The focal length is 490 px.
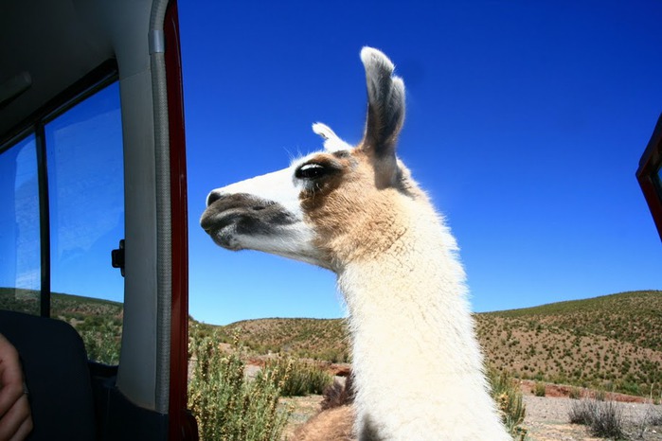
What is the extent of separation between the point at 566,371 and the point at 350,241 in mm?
30092

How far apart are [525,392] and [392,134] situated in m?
16.1

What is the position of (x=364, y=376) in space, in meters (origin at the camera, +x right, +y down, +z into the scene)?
(0.14, 0.67, 2.12)

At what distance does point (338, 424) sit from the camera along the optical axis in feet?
9.88

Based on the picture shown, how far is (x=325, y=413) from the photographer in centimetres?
341

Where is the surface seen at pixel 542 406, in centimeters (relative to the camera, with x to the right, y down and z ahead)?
(515, 453, 1199)

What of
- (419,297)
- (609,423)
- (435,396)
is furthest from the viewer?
(609,423)

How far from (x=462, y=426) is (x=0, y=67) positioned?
2.47m

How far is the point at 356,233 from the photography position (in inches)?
98.3

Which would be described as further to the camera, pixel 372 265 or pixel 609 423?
pixel 609 423

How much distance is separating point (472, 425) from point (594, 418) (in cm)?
827

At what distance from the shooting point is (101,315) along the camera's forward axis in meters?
1.93

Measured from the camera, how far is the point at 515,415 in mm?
7484

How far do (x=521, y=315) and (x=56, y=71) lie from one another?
50.1 m

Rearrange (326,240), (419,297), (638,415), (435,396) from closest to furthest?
(435,396)
(419,297)
(326,240)
(638,415)

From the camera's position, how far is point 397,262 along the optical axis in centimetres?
233

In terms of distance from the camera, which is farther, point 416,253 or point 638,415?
point 638,415

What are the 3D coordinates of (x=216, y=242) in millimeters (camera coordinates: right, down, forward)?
(-652, 127, 2803)

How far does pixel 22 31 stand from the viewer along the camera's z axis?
2020 mm

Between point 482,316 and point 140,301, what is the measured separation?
40.6m

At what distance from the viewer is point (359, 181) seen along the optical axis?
2688 mm

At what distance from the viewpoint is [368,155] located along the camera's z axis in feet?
9.23

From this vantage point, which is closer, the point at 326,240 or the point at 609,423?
the point at 326,240
